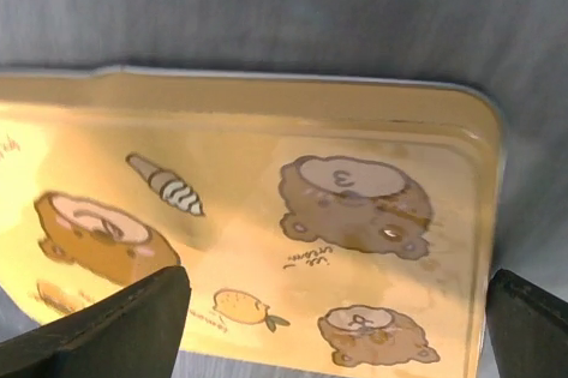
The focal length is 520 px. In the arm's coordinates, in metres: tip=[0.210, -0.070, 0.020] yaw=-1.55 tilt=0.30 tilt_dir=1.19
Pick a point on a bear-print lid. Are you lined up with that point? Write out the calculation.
Bear-print lid: at (305, 185)
Where the gripper would land: (332, 275)
Offset right in the picture ≈ -0.004 m
Offset up in the picture ≈ 0.035 m
Picture right, in the arm's axes = (cos(yaw), sin(yaw)) = (cos(-1.55), sin(-1.55)) = (0.021, -1.000)
Picture up, in the arm's axes = (-sin(yaw), cos(yaw)) = (1.000, 0.021)
Move = offset right × picture right + offset up × picture up = -0.004 × (0.021, -1.000) + 0.035 × (1.000, 0.021) = (0.035, 0.005) m
Goal = tip + move = (0.210, -0.070) + (0.035, 0.005) = (0.245, -0.065) m
Length of the move = √(0.035² + 0.005²) = 0.035 m
Lined up (within 0.02 m)? 0.035 ≥ 0.02, so no
